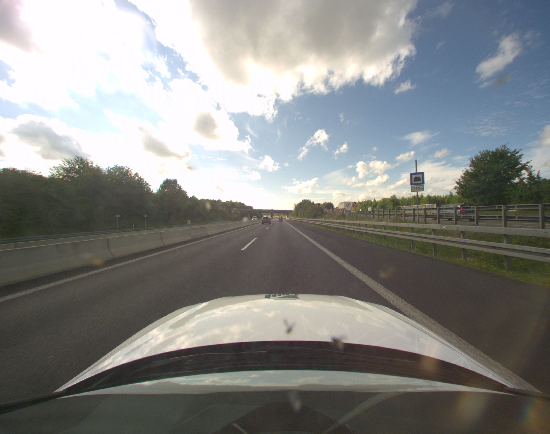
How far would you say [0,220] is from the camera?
1965 cm

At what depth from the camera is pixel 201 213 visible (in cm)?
6708

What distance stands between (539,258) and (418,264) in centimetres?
239

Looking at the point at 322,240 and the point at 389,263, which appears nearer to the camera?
the point at 389,263

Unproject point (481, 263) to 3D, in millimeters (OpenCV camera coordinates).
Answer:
(6104, 1420, 6199)

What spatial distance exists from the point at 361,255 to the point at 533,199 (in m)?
27.3

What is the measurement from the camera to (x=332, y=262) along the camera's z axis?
6.78 meters

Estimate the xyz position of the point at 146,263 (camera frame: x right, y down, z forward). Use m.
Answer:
(-4.50, 1.62, 6.98)

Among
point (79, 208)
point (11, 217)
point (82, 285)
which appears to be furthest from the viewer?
point (79, 208)

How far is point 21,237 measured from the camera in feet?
57.0

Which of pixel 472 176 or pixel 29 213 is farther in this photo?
pixel 472 176

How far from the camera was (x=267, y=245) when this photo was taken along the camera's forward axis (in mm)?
11157

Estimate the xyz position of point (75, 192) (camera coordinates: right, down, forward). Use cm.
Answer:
(-2763, -307, 2789)

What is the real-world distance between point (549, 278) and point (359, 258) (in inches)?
165

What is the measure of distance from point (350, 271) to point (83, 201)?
125ft

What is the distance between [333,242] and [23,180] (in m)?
32.1

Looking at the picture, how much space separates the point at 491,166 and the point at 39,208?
53674 mm

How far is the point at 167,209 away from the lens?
5095 centimetres

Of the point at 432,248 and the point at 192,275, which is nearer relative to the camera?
the point at 192,275

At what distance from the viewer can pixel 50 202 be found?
2417 cm

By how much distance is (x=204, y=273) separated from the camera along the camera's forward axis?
18.5 ft

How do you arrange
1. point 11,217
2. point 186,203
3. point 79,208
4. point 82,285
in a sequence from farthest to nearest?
point 186,203 → point 79,208 → point 11,217 → point 82,285

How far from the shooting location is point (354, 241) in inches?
492
